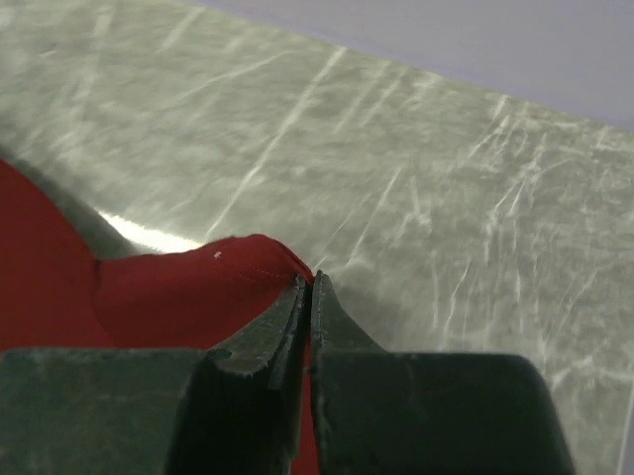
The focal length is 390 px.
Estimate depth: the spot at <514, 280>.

33.7 cm

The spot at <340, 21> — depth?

35.2 cm

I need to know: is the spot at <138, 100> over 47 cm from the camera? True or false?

false

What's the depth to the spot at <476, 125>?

36.2 cm

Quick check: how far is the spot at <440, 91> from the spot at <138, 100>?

28.8 cm

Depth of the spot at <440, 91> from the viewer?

36.8 cm

